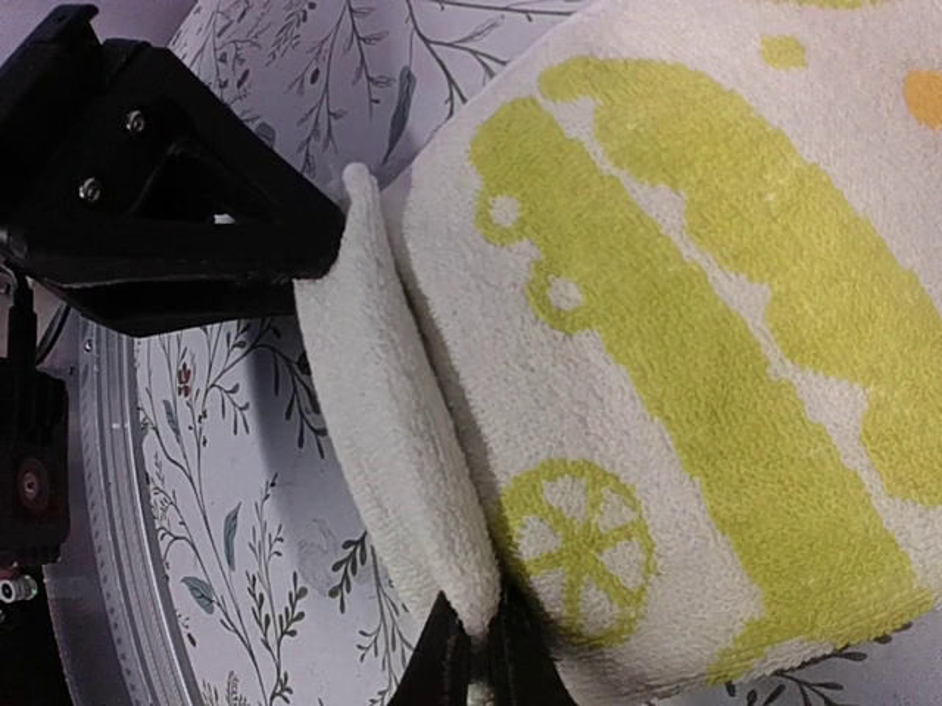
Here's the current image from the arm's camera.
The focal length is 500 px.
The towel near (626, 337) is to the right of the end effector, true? yes
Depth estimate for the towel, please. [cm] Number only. 7.9
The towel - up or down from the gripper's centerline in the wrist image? up
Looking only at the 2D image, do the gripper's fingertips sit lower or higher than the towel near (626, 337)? lower
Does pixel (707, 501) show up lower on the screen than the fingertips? no
